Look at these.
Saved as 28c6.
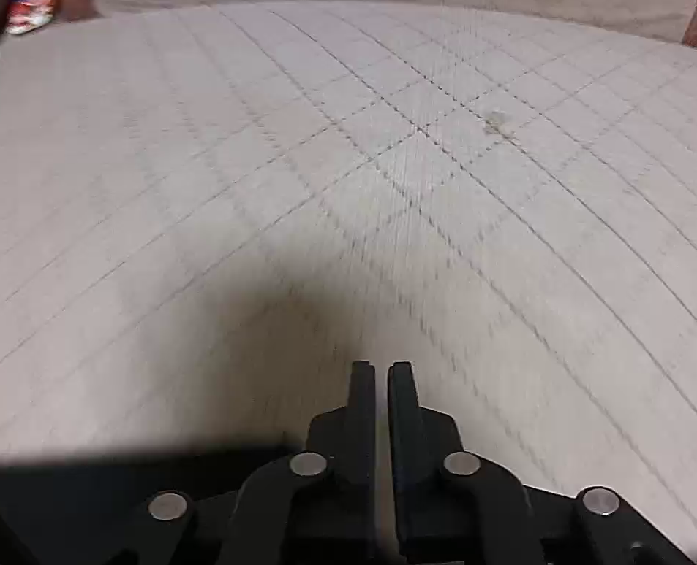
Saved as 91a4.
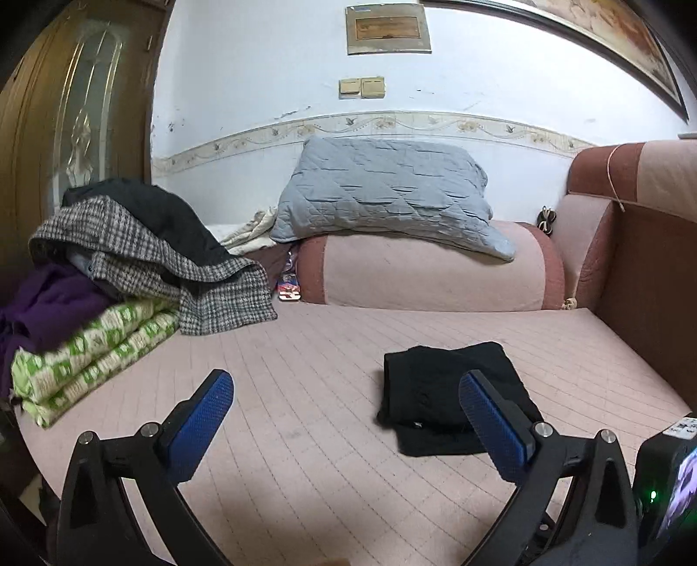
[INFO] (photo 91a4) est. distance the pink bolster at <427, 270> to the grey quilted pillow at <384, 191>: 23.4 centimetres.
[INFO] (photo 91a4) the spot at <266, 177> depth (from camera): 98.4 centimetres.
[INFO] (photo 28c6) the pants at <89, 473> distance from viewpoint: 14.4 centimetres.
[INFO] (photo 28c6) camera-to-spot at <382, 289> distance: 18.6 centimetres.
